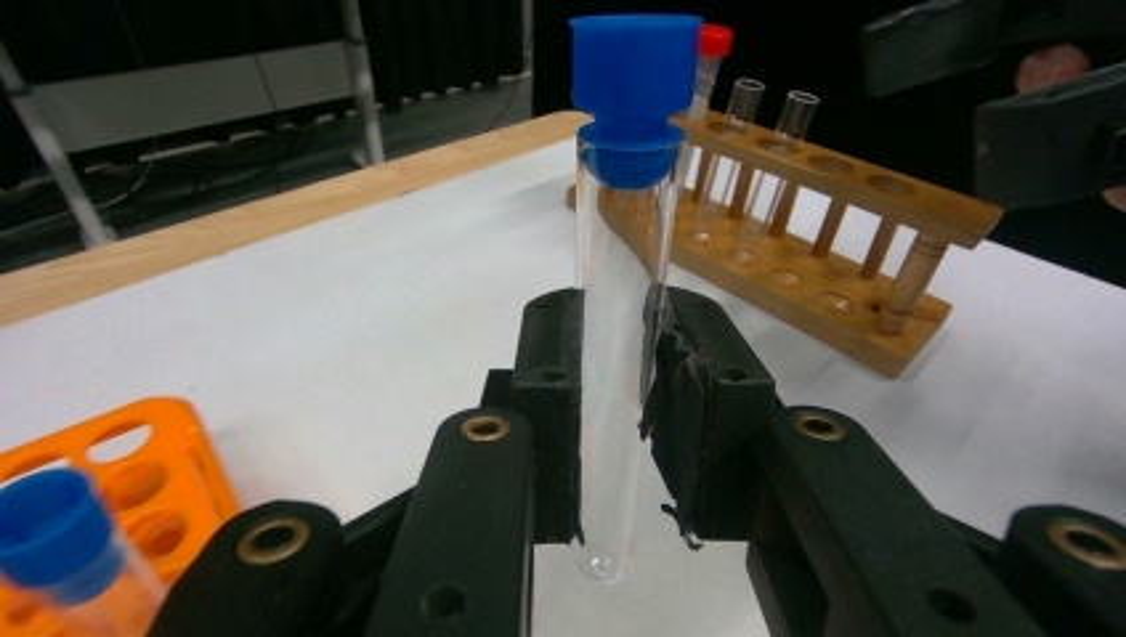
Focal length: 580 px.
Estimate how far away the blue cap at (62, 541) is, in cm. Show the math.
Real span ~ 2.1 cm
Edges: (62, 471), (62, 601)
Span in pixels = 601 - 471 = 130 px
Distance = focal length * real span / span in pixels = 580 * 2.1 / 130 = 9.4 cm
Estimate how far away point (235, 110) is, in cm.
150.9
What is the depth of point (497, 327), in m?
0.311
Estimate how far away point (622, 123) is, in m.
0.067
